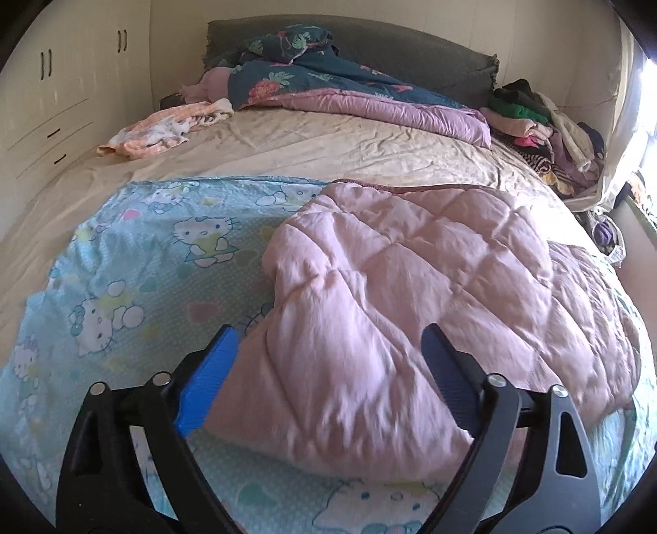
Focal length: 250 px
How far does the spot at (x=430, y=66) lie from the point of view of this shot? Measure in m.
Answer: 1.256 meters
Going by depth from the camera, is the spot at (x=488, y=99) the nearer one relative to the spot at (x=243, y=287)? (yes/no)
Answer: no
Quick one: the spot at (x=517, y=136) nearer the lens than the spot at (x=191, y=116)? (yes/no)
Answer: no
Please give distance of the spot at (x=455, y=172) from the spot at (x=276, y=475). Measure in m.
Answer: 0.743 meters
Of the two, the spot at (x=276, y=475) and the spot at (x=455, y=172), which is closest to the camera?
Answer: the spot at (x=276, y=475)
